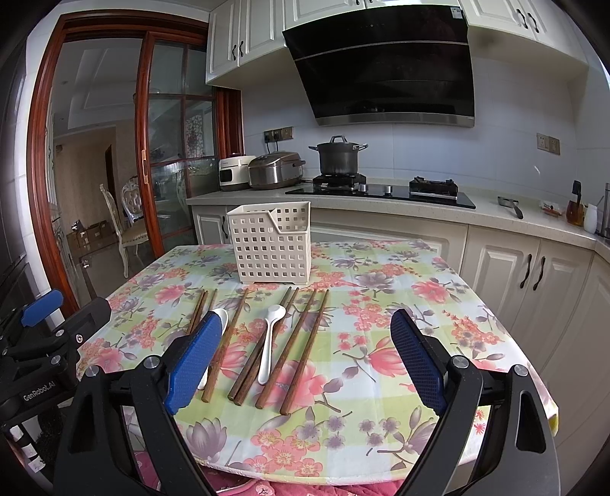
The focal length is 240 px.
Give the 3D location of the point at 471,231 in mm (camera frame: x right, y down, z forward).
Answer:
(545, -68, 641)

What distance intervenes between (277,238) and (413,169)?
1089 millimetres

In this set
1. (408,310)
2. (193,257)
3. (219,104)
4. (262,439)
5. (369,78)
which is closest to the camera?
(262,439)

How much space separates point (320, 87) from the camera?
106.4 centimetres

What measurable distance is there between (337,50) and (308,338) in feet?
4.110

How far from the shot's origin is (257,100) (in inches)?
59.86

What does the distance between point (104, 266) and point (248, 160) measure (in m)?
2.951

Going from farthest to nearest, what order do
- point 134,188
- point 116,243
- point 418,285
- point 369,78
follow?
point 116,243
point 134,188
point 369,78
point 418,285

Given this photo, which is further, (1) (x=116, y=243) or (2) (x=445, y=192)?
(1) (x=116, y=243)

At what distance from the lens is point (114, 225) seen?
6.367ft

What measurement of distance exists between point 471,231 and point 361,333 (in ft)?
1.953

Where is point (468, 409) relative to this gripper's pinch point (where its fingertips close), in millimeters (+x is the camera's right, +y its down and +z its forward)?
(46, 9, -85)

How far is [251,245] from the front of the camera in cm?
43.7

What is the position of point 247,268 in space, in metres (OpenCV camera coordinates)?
(-0.117, 0.032, 0.456)

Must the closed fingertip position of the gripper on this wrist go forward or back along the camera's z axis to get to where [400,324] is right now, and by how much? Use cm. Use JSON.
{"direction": "back", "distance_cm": 2.8}

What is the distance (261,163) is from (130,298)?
103.1 cm

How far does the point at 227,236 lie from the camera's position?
50.85 inches

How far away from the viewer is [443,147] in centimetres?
103.2

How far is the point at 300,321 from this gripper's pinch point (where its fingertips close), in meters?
0.229

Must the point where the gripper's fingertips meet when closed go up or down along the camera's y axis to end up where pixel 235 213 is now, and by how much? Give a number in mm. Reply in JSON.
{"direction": "up", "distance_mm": 107}

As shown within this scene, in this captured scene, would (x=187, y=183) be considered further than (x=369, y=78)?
Yes

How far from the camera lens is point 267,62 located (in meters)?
1.071

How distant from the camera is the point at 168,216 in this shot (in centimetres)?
144.5

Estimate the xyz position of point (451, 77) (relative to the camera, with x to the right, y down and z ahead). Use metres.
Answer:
(0.671, -0.811, 0.705)

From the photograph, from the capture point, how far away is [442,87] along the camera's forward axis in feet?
2.550

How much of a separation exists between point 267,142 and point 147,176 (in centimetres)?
89.5

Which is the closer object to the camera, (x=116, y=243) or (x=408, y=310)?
(x=408, y=310)
